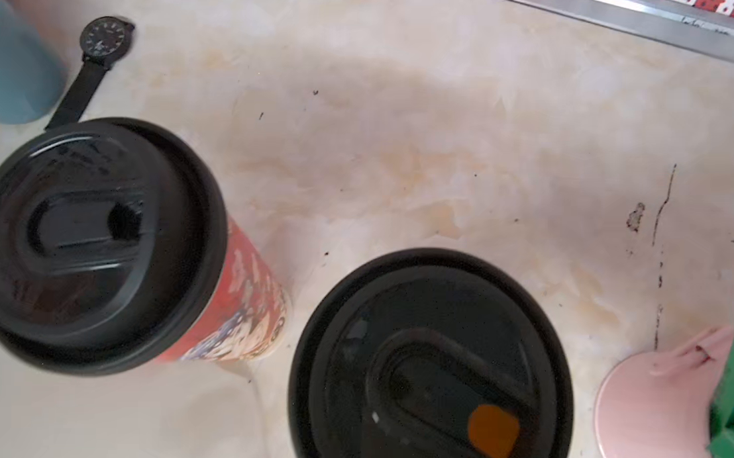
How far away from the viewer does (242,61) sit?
0.40 metres

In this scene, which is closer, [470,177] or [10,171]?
[10,171]

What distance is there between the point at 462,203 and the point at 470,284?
211mm

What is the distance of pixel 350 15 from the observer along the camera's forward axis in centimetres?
40.3

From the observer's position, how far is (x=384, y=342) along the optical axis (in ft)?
0.43

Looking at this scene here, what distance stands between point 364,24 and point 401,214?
0.17m

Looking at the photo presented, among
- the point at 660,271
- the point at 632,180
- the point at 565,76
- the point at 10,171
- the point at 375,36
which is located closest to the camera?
the point at 10,171

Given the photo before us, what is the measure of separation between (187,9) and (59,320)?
0.35 meters

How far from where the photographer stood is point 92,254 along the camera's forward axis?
14.6 centimetres

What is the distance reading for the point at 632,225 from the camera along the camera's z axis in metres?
0.33

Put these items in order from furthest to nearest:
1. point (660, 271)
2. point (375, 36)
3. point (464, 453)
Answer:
1. point (375, 36)
2. point (660, 271)
3. point (464, 453)

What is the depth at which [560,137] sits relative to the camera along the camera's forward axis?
35.2 cm

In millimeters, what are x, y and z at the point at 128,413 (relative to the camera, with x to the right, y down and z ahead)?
(-167, 121, 305)

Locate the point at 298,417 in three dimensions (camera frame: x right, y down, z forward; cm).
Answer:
(-2.1, 5.6, 13.6)

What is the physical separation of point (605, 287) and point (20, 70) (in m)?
0.46

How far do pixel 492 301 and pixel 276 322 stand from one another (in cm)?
18.0

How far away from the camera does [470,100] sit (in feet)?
1.21

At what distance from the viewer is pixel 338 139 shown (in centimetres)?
36.5

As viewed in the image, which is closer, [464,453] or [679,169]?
[464,453]

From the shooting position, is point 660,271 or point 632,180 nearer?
point 660,271

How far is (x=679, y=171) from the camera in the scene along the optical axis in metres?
0.34

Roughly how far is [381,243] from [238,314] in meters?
0.15

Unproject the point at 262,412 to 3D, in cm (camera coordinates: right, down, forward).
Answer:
(-7.2, 11.9, 30.0)
